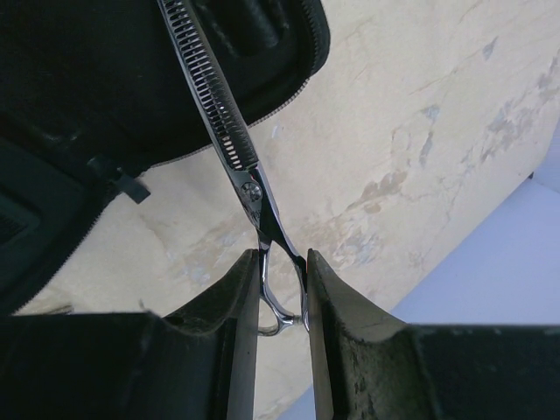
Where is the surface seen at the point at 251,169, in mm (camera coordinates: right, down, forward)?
(-13, -17, 124)

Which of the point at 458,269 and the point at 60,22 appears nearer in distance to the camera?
the point at 60,22

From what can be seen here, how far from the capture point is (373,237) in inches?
13.96

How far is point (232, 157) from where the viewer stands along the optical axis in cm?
12.2

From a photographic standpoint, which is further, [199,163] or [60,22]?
[199,163]

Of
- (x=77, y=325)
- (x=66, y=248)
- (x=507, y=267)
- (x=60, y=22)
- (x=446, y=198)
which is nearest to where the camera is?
(x=77, y=325)

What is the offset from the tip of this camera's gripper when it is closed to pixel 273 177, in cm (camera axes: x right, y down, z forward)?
(-0.7, -4.3, 7.4)

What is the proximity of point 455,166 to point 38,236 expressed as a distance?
0.374 metres

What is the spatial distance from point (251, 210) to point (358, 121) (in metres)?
0.141

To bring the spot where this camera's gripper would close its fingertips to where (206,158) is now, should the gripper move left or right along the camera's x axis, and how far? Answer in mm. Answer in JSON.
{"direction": "left", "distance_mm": 42}

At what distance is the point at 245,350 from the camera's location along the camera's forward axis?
9.1cm

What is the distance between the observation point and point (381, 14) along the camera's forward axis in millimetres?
198

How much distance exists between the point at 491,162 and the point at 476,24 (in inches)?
8.70

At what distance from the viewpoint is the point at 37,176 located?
0.443 feet

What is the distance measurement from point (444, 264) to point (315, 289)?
1.812 feet

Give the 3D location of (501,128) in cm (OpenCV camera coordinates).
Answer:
(24.4, -9.9, 38.7)

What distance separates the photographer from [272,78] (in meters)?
0.132

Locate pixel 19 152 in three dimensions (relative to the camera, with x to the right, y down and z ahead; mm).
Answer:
(-100, -23, 127)

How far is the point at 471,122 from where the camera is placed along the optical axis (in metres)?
0.339

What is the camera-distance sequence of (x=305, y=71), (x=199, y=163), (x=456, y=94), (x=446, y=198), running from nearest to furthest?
(x=305, y=71) → (x=199, y=163) → (x=456, y=94) → (x=446, y=198)

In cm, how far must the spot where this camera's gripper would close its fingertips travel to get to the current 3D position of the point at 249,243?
10.1

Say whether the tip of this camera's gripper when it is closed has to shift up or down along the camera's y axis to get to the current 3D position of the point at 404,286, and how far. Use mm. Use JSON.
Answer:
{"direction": "down", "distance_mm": 87}

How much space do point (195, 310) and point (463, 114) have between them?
0.324m

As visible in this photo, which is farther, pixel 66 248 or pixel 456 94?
pixel 456 94

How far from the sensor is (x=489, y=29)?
0.268m

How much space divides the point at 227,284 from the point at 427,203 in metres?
0.335

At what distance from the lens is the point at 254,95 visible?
0.136m
